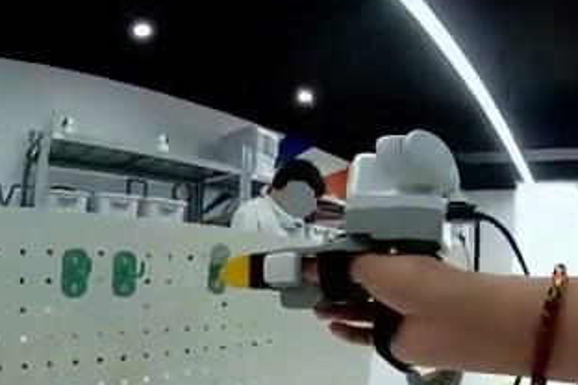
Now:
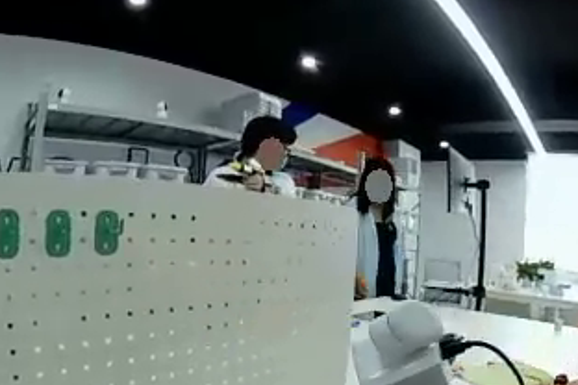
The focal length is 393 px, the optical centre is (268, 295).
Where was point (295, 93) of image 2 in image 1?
[291, 127]
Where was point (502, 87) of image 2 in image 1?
[493, 119]
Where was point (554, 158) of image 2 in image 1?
[543, 186]
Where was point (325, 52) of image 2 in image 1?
[320, 86]
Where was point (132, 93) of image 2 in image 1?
[132, 123]
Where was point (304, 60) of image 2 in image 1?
[301, 94]
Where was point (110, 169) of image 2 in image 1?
[112, 201]
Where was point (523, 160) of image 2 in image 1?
[512, 189]
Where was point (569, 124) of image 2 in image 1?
[557, 153]
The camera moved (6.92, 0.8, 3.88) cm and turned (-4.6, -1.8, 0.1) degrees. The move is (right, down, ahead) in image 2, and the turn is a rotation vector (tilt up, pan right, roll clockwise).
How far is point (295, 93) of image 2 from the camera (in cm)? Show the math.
Match in image 1: (291, 127)
Lens distortion: too large to triangulate
Depth ≈ 395.0 cm
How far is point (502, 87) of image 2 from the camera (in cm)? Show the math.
Match in image 1: (493, 119)
Lens distortion: too large to triangulate
Depth ≈ 272.7 cm
